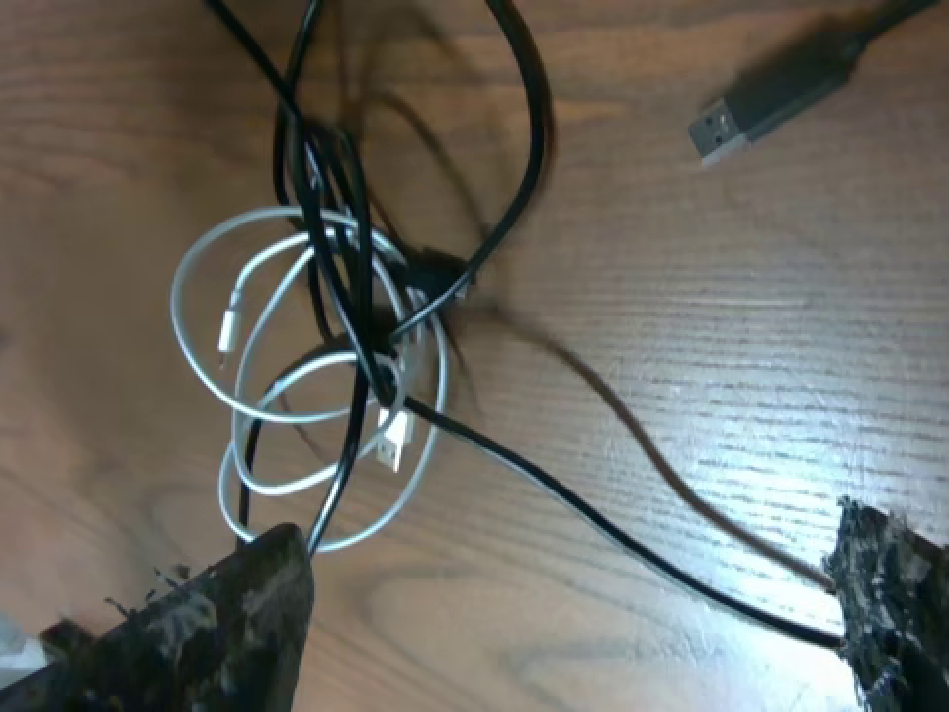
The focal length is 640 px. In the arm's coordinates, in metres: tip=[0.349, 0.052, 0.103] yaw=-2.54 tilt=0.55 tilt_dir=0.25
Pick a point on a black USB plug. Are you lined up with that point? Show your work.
Black USB plug: pixel (809, 70)
Going straight down, the gripper lands at: (749, 389)
Offset right in the picture ≈ 0.010 m
Offset up in the picture ≈ 0.087 m
Picture right, in the arm's axes = (cos(yaw), sin(yaw)) = (cos(-2.54), sin(-2.54)) = (-0.824, -0.566)
Picture up, in the arm's axes = (-sin(yaw), cos(yaw)) = (0.566, -0.824)
Move = offset right * picture right + offset up * picture up = 0.010 * (-0.824, -0.566) + 0.087 * (0.566, -0.824) = (0.041, -0.077) m
New position = tip + move = (0.349, 0.052) + (0.041, -0.077) = (0.390, -0.025) m
Length of the move = sqrt(0.041^2 + (-0.077)^2) = 0.087 m
Lined up (within 0.02 m)? 0.087 >= 0.02, so no
